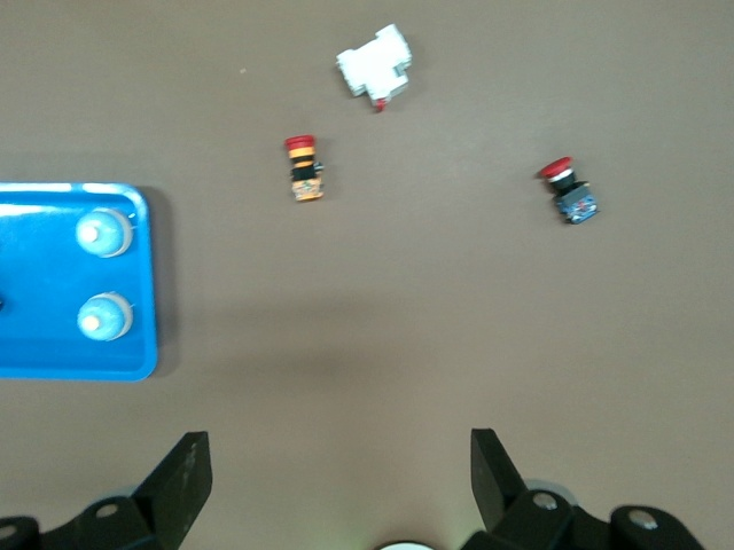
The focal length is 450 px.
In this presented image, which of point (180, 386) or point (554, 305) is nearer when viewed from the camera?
point (554, 305)

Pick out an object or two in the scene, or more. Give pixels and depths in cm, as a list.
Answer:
- bells (100, 230): 55.5 cm

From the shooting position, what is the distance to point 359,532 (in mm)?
641

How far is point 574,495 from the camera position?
2.011ft

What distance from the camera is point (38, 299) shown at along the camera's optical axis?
2.023ft

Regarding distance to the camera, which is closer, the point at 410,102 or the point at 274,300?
the point at 410,102

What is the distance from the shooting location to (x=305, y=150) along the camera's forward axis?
540 mm

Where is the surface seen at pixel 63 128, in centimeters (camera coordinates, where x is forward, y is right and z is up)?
(58.4, -40.7, 19.7)

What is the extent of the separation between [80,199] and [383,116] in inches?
16.33

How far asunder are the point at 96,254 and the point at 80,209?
74 mm

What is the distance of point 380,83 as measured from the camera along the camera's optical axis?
20.42 inches

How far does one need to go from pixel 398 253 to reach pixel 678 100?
38.6 cm

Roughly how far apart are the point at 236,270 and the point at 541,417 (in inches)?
18.04

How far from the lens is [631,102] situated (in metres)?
0.536

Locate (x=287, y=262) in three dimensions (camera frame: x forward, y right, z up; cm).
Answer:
(59.1, -11.0, 1.8)

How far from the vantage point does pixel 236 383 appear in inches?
24.40

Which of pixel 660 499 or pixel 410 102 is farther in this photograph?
pixel 660 499

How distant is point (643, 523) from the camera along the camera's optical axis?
0.093 meters
